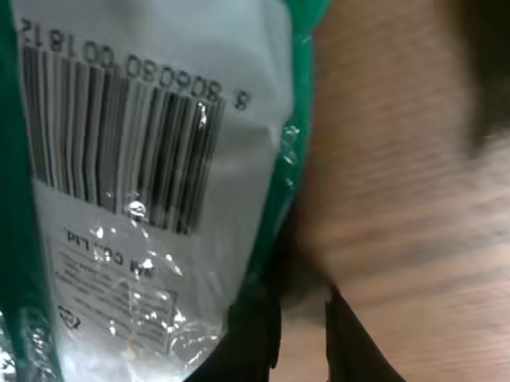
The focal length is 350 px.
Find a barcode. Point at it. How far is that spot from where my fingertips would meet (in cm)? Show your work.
Where the fingertips would meet: pixel (293, 316), depth ≈ 9.5 cm
Barcode: pixel (123, 134), depth ≈ 6.8 cm
Forward = object depth - fingertip depth = 6.8 - 9.5 = -2.7 cm
Right of the fingertips ≈ -3.4 cm
Down from the fingertips ≈ -4.6 cm
Distance = √(forward² + right² + down²) = √((-2.7)² + (-3.4)² + (-4.6)²) = 6.3 cm
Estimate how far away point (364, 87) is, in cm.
7.1
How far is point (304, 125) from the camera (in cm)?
6.9
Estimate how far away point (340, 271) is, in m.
0.091
